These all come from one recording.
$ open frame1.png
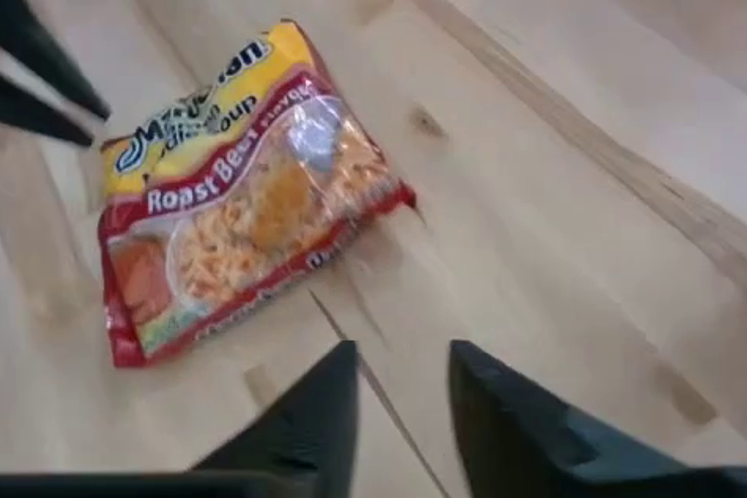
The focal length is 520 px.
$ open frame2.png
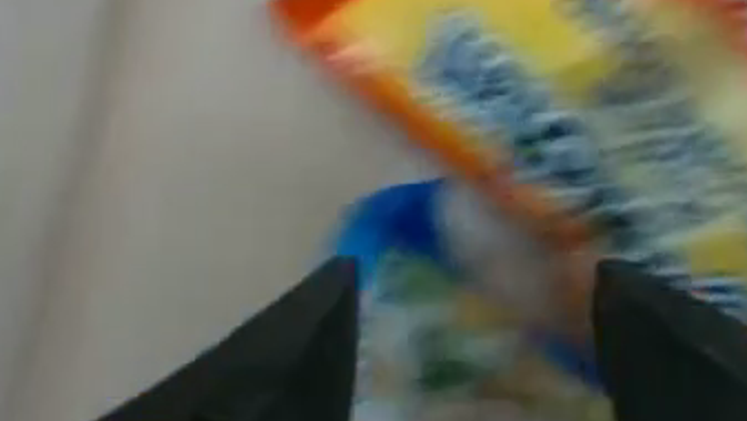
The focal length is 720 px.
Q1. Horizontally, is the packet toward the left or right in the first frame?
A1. Left.

